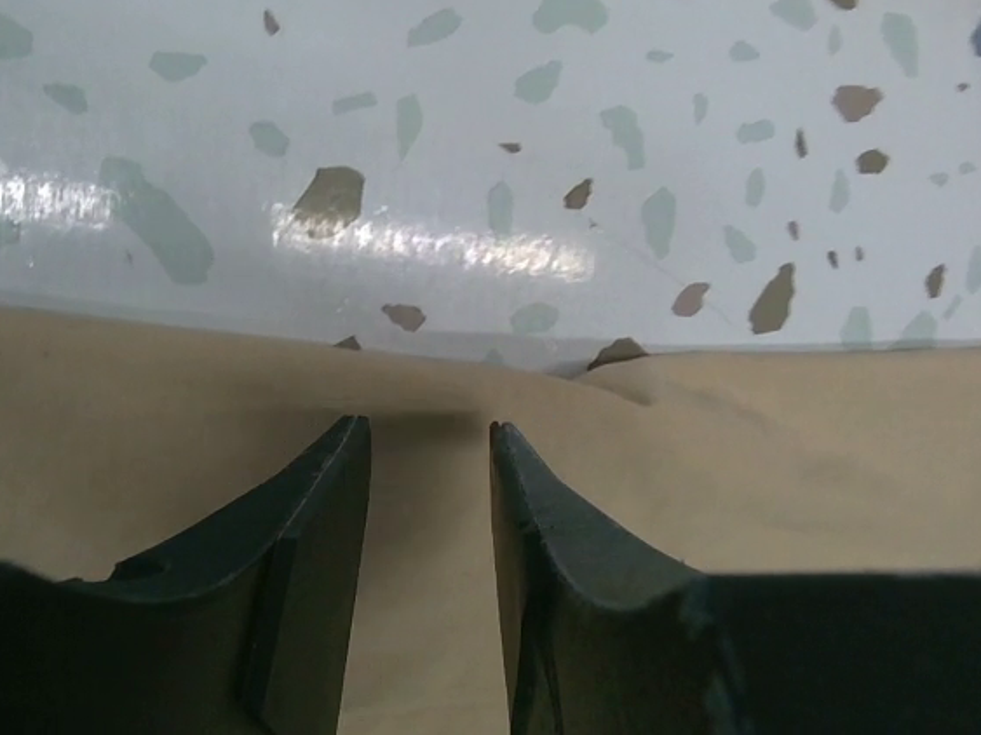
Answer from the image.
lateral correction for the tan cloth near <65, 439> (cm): 8 to the left
